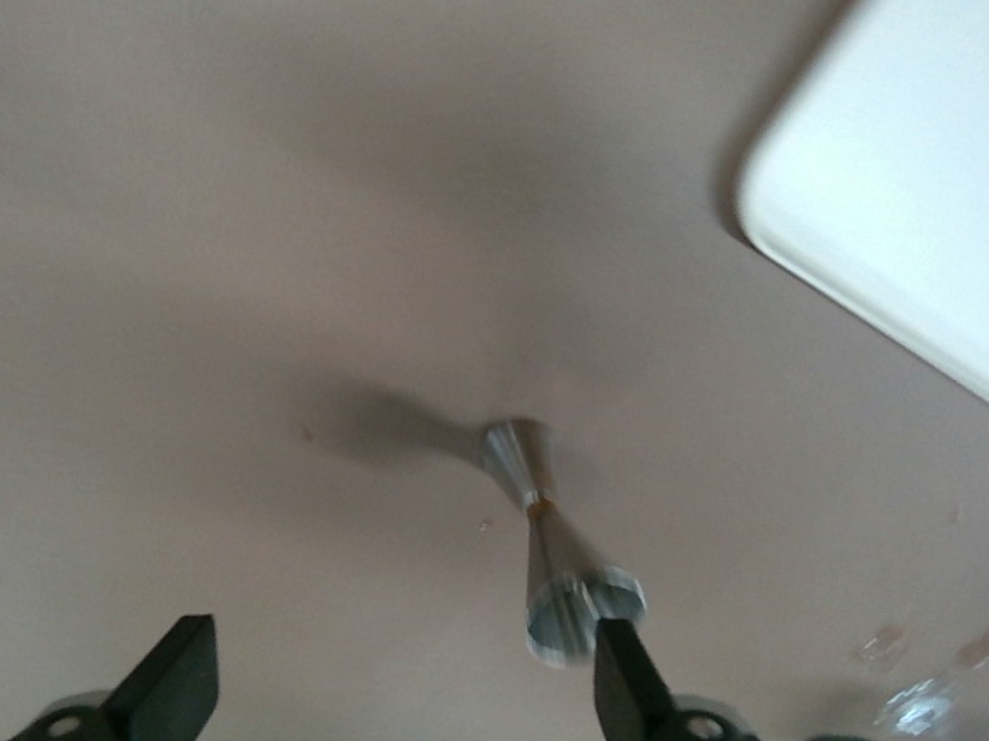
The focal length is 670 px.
The remaining forward travel before the fingers are even with the small metal jigger is 9.8 cm.
Aligning the TCP with the small metal jigger requires a shift to the right.
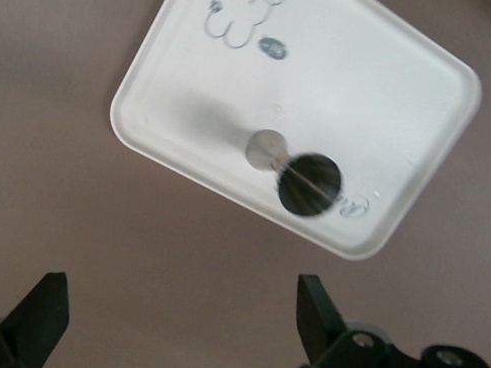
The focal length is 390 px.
The remaining forward travel before the fingers are even with the small metal jigger is 10.3 cm.
Aligning the TCP with the small metal jigger requires a shift to the right.
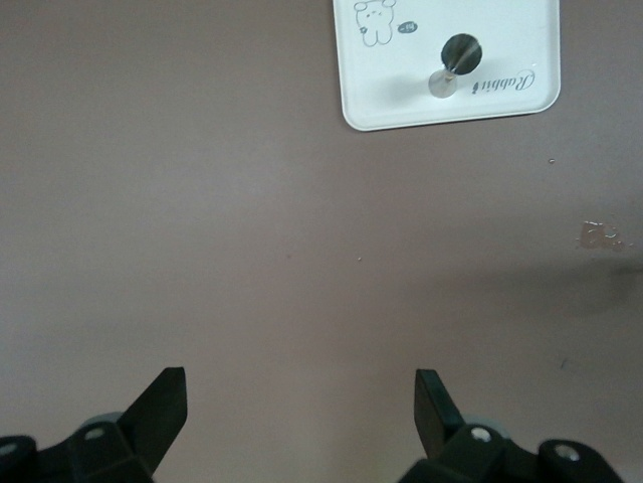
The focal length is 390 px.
The remaining forward travel before the fingers are even with the small metal jigger is 30.9 cm.
Aligning the TCP with the small metal jigger requires a shift to the right.
